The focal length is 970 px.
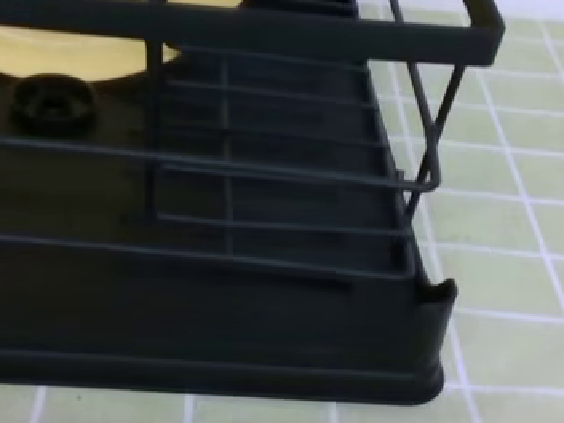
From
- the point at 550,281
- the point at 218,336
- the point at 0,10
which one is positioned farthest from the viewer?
the point at 550,281

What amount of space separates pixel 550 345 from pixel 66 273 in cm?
17.7

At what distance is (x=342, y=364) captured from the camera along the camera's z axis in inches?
12.46

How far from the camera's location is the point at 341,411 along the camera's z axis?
1.044 ft

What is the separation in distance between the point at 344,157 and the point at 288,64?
7.2 centimetres

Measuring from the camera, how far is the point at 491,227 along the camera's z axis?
0.41m

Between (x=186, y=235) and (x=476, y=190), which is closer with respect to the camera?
(x=186, y=235)

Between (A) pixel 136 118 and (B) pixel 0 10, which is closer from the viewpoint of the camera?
(B) pixel 0 10

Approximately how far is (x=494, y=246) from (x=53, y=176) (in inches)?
7.09

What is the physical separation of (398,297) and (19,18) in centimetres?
15.8

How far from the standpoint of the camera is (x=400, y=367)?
1.046ft

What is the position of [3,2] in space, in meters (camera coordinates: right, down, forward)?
(-0.073, -0.055, 0.254)

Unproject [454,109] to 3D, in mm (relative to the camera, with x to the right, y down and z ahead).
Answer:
(85, -50, 490)

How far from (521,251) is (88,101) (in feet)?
0.62

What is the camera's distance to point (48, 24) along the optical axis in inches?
10.13

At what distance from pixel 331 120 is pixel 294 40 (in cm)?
16.6

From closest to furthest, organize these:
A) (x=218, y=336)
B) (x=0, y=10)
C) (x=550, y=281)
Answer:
1. (x=0, y=10)
2. (x=218, y=336)
3. (x=550, y=281)

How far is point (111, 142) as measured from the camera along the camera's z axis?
1.298ft

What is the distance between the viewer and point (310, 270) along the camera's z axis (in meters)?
0.33

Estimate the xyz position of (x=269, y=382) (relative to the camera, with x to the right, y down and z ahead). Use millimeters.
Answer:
(-4, 56, 314)

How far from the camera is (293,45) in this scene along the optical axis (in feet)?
0.87

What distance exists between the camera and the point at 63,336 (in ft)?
1.01

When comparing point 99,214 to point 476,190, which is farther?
point 476,190
